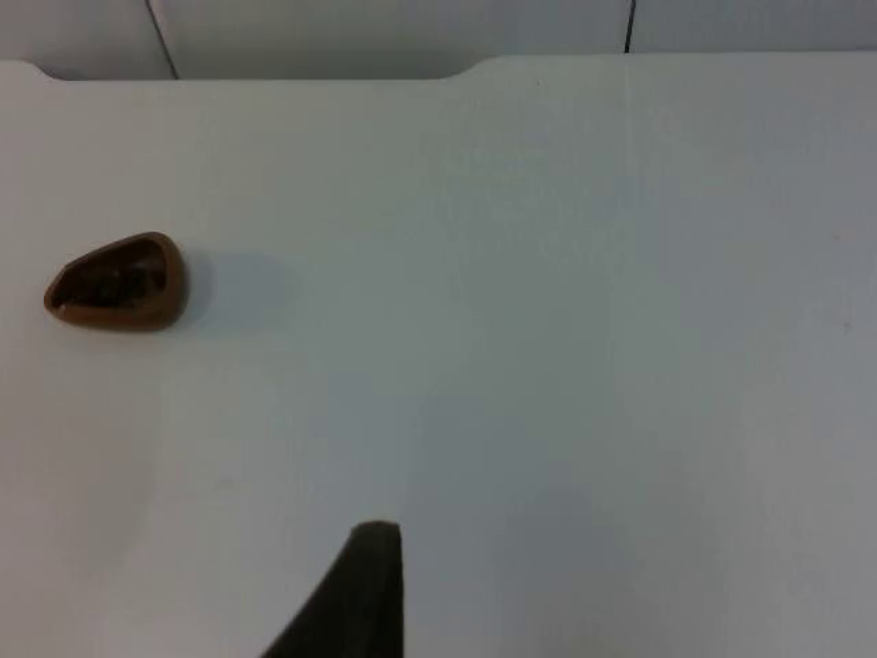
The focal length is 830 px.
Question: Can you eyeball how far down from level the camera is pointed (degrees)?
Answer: Around 55 degrees.

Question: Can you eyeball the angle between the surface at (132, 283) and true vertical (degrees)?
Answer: Around 77 degrees.

